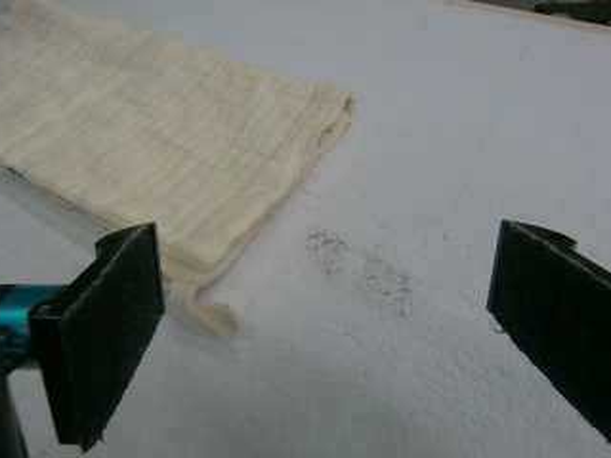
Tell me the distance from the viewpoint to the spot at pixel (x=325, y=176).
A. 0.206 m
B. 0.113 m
A.
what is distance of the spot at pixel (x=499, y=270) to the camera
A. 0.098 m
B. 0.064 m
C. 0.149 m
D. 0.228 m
A.
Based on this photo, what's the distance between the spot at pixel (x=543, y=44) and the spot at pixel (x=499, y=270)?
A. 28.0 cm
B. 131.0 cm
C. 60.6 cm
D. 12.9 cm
A.
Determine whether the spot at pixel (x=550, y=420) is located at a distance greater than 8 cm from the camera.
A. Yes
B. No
A.
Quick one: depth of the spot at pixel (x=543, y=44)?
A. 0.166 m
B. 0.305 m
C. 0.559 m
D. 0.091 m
B.
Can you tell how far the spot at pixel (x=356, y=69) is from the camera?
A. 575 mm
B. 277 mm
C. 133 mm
B.
